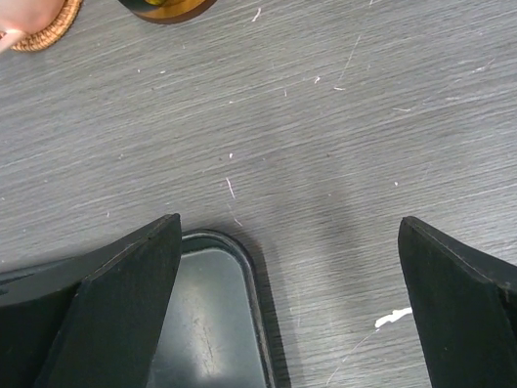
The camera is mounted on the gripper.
The lateral move that lines the hand up with the bare woven coaster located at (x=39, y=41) is 216mm to the left.
The forward offset of the bare woven coaster from the gripper's fingertips along the gripper's pointing direction is 216mm.
